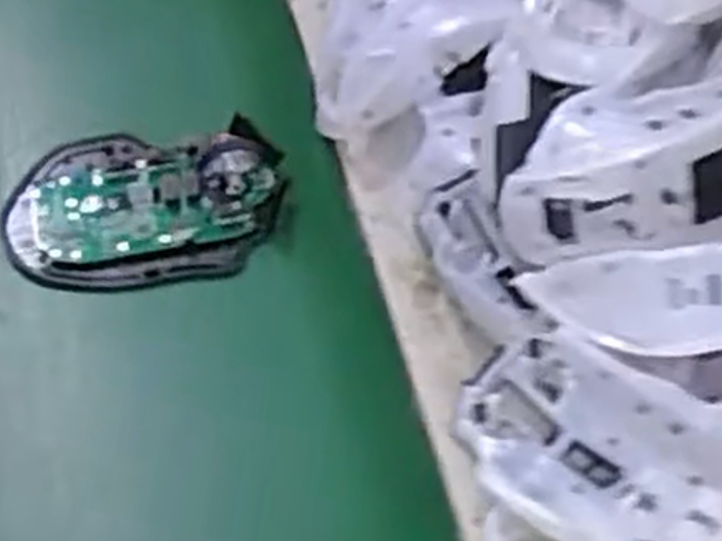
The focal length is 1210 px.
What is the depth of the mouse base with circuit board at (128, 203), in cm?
50.0
